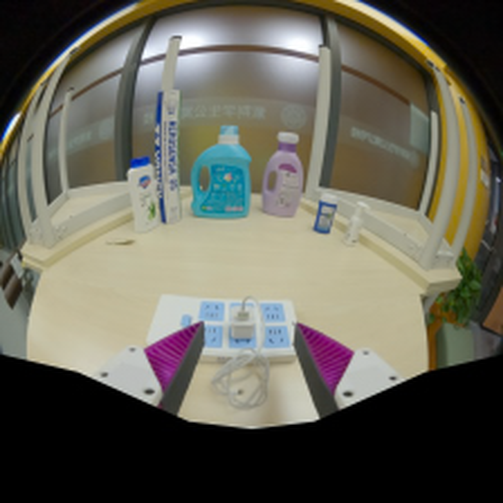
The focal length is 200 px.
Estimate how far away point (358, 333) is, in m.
0.268
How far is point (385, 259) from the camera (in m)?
0.465
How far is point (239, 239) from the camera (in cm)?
49.6
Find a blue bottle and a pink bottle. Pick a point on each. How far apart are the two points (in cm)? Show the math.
Blue bottle: at (227, 194), depth: about 54.6 cm
Pink bottle: at (284, 200), depth: about 59.9 cm
Offset in the image plane: about 17.0 cm
Depth offset = 59.9 - 54.6 = 5.3 cm
Total distance = sqrt(offset in the image plane^2 + depth offset^2) = sqrt(17.0^2 + 5.3^2) = 17.8 cm
